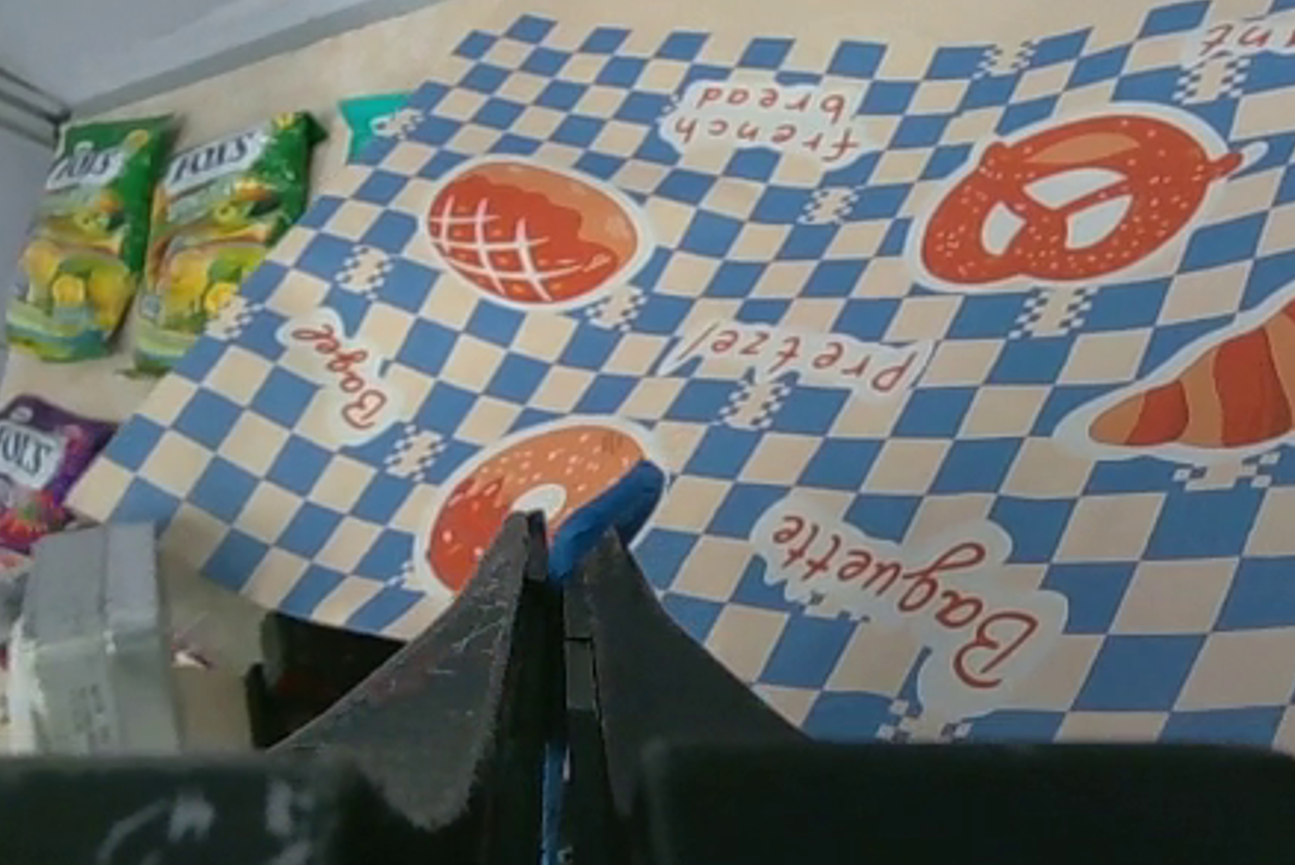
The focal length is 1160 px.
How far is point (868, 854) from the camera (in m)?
0.032
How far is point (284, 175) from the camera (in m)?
0.643
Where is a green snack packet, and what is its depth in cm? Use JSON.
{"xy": [81, 261], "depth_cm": 73.0}
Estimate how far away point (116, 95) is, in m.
0.843
